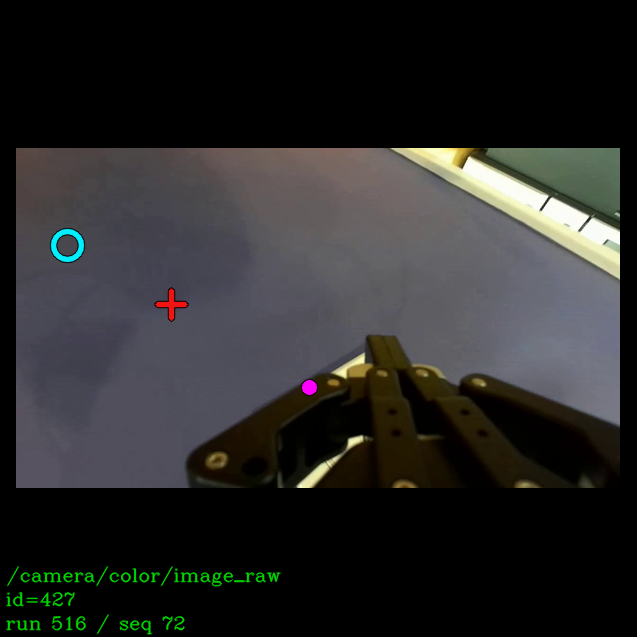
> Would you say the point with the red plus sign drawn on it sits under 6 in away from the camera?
No.
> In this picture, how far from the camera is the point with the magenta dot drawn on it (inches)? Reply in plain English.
The estimated depth of the point with the magenta dot drawn on it from the camera is 4.6 in.
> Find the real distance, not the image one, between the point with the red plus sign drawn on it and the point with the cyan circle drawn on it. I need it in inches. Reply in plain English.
Measured point to point, the point with the red plus sign drawn on it and the point with the cyan circle drawn on it are 4.8 in apart.
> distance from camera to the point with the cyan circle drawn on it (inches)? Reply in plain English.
From where the picture was taken, the point with the cyan circle drawn on it is about 12.8 in away.
